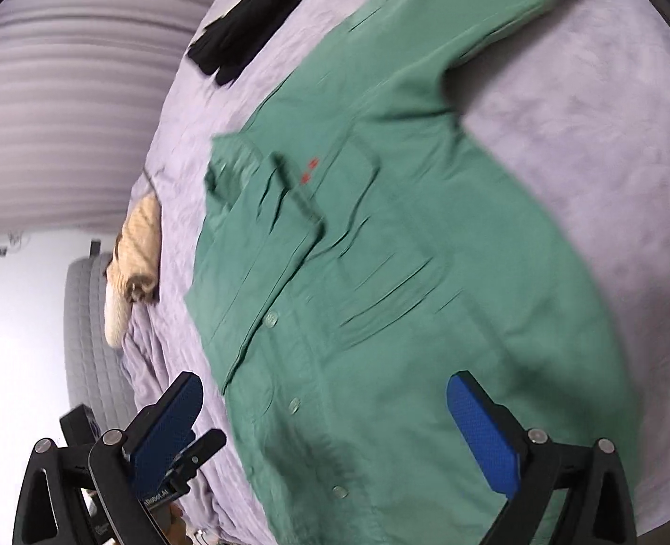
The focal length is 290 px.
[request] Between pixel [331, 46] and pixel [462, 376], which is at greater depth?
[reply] pixel [331, 46]
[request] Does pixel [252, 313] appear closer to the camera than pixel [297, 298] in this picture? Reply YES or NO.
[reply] NO
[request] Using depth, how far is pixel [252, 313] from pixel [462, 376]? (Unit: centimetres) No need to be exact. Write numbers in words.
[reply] twenty-seven centimetres
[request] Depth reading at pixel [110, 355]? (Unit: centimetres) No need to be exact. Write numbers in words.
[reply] one hundred seventeen centimetres
